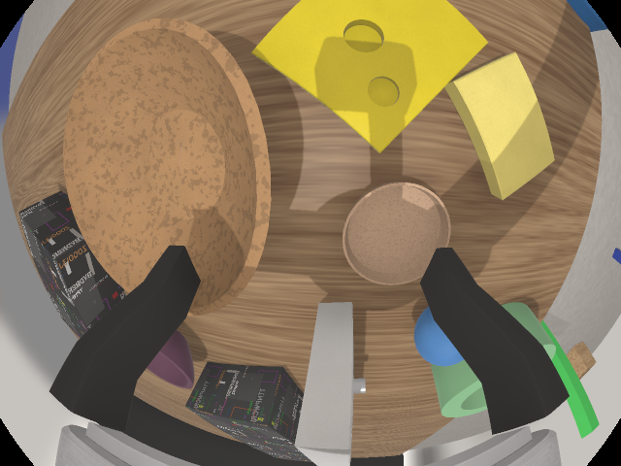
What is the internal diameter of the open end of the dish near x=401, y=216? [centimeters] 5
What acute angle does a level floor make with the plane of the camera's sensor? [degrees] 26
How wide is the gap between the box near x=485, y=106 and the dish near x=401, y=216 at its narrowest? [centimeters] 3
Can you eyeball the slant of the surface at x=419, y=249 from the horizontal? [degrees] 0
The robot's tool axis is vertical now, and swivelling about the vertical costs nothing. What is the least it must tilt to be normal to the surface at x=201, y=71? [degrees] 52
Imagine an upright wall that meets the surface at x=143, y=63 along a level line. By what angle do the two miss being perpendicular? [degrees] 53
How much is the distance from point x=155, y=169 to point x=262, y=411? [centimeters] 19
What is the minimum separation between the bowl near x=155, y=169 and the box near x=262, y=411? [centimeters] 11
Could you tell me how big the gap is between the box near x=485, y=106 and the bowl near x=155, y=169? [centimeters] 8
